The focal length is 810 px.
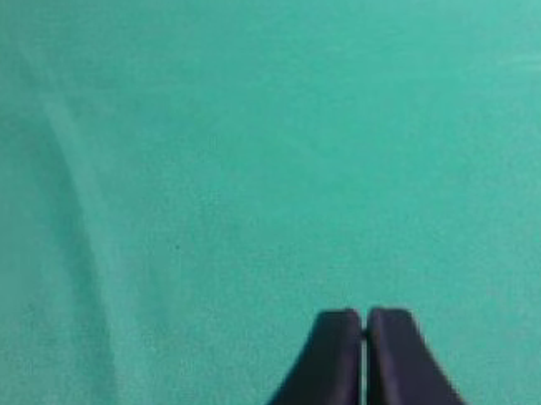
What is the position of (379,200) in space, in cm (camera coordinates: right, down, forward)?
(4.3, -0.1, 32.2)

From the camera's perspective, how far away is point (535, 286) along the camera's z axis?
28.3 centimetres

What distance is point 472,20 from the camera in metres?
0.40

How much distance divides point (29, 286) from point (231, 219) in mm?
78

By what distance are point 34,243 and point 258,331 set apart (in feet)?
0.34

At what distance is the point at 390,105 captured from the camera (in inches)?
14.22

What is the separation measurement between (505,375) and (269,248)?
0.10m

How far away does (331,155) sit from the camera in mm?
343

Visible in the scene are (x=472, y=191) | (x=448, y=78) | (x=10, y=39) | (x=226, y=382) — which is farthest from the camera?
(x=10, y=39)

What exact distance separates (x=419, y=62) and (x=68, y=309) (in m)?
0.19

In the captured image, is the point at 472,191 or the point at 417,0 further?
the point at 417,0

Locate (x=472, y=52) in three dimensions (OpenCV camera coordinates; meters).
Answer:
(0.096, -0.072, 0.381)

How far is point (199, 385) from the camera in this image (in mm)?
277

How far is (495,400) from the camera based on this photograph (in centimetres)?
25.5

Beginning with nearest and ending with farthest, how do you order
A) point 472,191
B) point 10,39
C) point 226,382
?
1. point 226,382
2. point 472,191
3. point 10,39

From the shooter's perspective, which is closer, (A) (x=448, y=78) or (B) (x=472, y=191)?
(B) (x=472, y=191)

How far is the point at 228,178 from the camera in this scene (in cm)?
34.2

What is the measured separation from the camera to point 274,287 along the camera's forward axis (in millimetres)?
299

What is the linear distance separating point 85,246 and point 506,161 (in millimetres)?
171

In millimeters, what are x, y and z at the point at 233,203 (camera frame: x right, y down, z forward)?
(-15, 0, 333)

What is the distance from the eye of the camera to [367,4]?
1.376 feet

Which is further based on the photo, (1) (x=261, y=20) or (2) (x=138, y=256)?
(1) (x=261, y=20)

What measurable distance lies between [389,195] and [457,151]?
38mm
